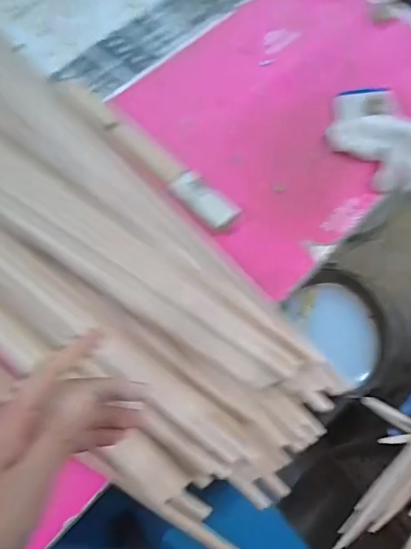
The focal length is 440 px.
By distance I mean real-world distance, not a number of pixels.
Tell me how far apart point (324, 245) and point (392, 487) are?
0.36 m

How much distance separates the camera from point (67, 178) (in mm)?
519

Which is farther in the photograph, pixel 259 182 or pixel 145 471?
pixel 259 182

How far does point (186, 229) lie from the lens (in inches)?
19.40

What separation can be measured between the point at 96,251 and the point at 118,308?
7.0 cm

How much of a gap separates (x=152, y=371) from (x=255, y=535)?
202mm

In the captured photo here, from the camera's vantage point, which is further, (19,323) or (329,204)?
(329,204)

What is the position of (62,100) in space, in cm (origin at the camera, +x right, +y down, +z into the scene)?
(-18.0, -21.9, 57.7)

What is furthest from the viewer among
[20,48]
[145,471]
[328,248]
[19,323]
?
[20,48]

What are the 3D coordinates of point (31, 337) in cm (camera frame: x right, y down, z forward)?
(-16.6, 6.1, 42.9)

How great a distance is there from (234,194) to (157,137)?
123 millimetres

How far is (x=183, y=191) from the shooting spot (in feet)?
1.68

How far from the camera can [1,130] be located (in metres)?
0.54

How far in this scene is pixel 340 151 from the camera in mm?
536

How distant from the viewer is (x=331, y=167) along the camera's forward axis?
1.742ft

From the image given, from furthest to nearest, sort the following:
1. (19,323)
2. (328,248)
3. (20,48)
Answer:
(20,48) > (328,248) > (19,323)

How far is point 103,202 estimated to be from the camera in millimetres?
508

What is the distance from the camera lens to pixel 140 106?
57.8cm

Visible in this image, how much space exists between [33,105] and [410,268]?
1.05m

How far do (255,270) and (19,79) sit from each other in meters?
0.40

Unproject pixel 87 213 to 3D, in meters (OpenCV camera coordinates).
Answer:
(-0.131, -0.067, 0.499)

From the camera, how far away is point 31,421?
27.4cm

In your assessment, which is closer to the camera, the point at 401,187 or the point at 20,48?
the point at 401,187
